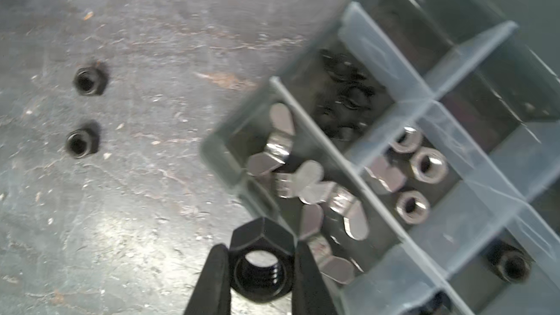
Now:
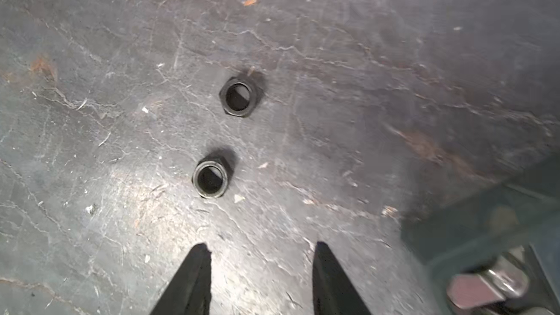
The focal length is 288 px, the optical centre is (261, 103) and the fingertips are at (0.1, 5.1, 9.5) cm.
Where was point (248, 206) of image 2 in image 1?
[115, 158]
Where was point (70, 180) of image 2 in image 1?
out of view
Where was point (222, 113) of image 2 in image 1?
[82, 97]
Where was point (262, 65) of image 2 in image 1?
[104, 57]
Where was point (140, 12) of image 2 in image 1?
[13, 44]
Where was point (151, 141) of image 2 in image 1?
[37, 133]
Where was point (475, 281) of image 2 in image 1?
[263, 156]
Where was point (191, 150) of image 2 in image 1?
[67, 130]
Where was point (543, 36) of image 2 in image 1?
out of view
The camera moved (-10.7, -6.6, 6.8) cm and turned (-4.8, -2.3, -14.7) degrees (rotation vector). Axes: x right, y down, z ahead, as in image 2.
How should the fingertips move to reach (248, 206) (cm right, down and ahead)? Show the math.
Match in image 1: (115, 158)
Lens distortion: small
With the camera's turn undone = (115, 158) rotated by (4.8, 2.3, 14.7) degrees = (124, 97)
Parallax in x = 124 − 248 = -124 px
Pixels from centre = 124 − 261 = -137 px
Depth = (focal length × move right − pixels from centre × move ahead) / parallax = (288 × (-10.7) − (-137) × 6.8) / (-124) = (-3081.6 − (-931.6)) / (-124) = -2150 / (-124) = 17.3 cm
Right of the camera ≈ -0.8 cm
Down from the camera ≈ 5.8 cm
Offset = (right, down, depth) − fingertips = (-0.8, 5.8, 17.3) − (0.1, 5.1, 9.5) = (-0.9, 0.7, 7.8) cm
Is that point where the fingertips would close? no
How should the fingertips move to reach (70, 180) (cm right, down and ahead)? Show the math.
Match in image 1: out of view, so can't triangulate
Depth ≈ 18.3 cm
Right of the camera ≈ -12.2 cm
Down from the camera ≈ 4.6 cm
Offset = (right, down, depth) − fingertips = (-12.2, 4.6, 18.3) − (0.1, 5.1, 9.5) = (-12.3, -0.5, 8.8) cm
Is that point where the fingertips would close? no
